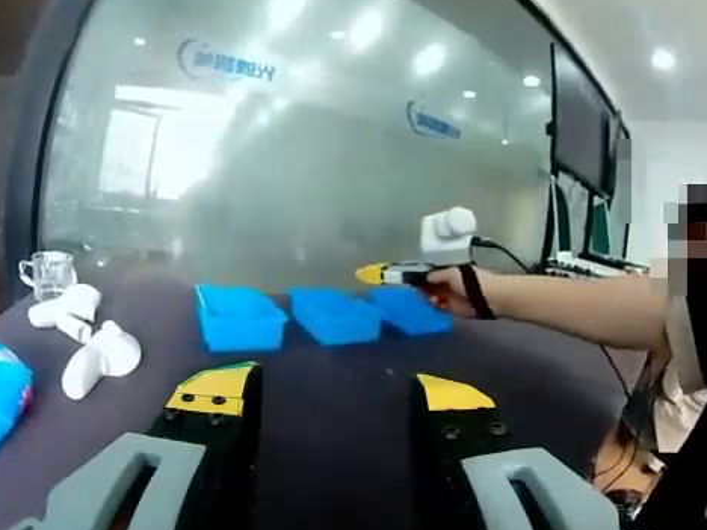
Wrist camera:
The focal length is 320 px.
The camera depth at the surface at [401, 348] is 53.5cm.
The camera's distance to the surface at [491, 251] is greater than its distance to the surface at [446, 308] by 73.6cm.
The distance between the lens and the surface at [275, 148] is 69.4cm.
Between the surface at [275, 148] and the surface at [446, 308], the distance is 52.2cm.
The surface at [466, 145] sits 100.8cm from the camera.
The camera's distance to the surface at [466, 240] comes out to 40.1cm.
